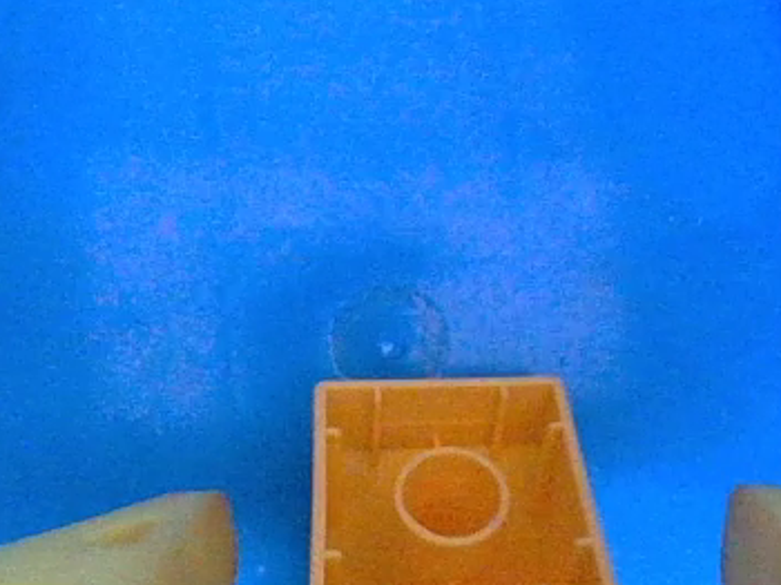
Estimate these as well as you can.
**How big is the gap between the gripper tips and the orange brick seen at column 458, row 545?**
4 mm

